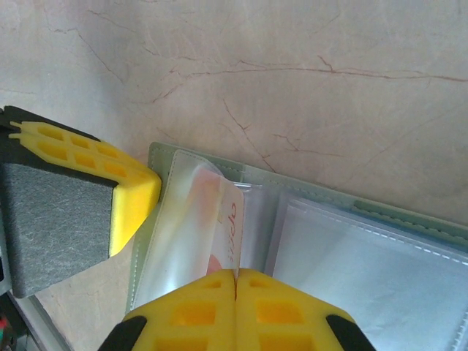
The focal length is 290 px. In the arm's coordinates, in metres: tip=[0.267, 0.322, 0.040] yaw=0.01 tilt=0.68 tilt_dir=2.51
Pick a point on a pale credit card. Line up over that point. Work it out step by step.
Pale credit card: pixel (230, 219)
Spot straight below the gripper: (273, 257)
Offset right in the picture ~ -0.008 m
Offset up in the picture ~ 0.019 m
Picture right, in the arm's axes = (cos(yaw), sin(yaw)) = (cos(0.01), sin(0.01)) = (1.000, 0.010)
Picture up, in the arm's axes = (-sin(yaw), cos(yaw)) = (-0.010, 1.000)
Move = offset right * picture right + offset up * picture up = -0.008 * (1.000, 0.010) + 0.019 * (-0.010, 1.000) = (-0.008, 0.019) m
Target = tip + move = (0.267, 0.322) + (-0.008, 0.019) = (0.259, 0.341) m
Length of the move = sqrt((-0.008)**2 + 0.019**2) = 0.021 m
Lined up before moving (within 0.02 m)? 0.021 >= 0.02, so no
